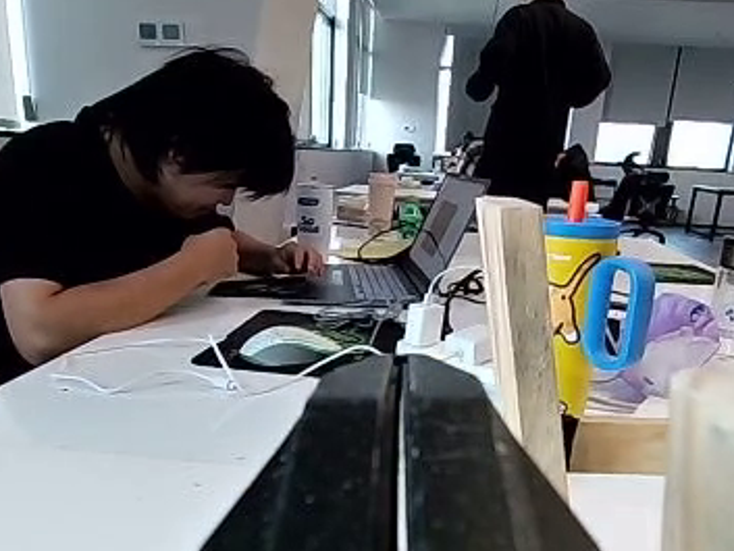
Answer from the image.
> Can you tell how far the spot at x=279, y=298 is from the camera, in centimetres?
107.9 cm
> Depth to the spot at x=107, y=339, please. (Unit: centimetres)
82.1 cm
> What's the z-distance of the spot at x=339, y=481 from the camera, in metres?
0.062 m
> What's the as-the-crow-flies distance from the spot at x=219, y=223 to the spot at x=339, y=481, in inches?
43.9 in
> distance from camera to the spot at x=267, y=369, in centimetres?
74.5 cm
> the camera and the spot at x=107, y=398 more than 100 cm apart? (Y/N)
N
